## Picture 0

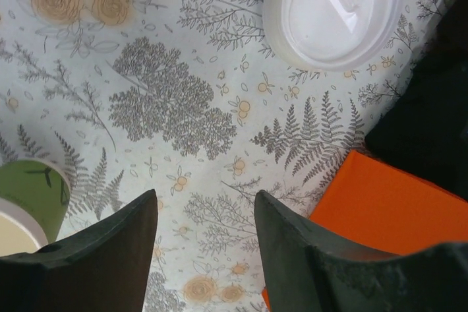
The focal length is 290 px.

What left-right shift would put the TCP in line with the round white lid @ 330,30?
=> right: 0.096 m
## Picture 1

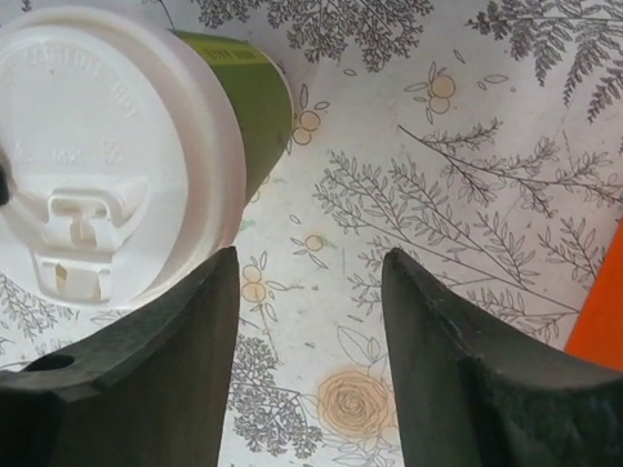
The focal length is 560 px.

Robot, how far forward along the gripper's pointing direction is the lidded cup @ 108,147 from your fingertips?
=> 0.021 m
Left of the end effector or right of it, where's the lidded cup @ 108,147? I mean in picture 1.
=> left
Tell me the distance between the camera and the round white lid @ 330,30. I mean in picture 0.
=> 0.219 m
